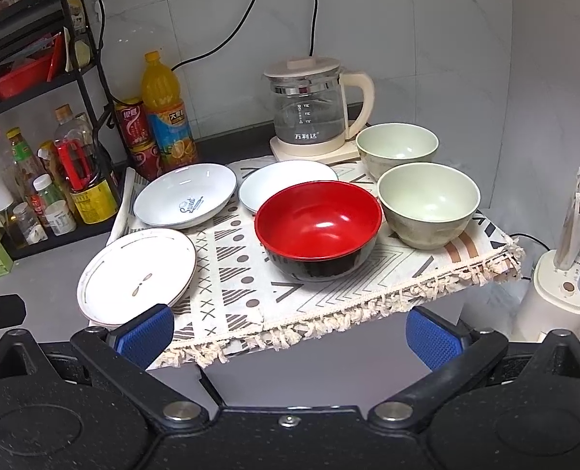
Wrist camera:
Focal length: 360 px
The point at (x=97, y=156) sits 22.4 inches from the camera.
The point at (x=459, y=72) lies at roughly 35.4 inches from the camera.
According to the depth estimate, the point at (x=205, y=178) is 28.2 inches from the camera.
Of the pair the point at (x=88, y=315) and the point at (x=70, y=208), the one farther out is the point at (x=70, y=208).
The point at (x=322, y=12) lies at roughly 28.3 inches from the camera.
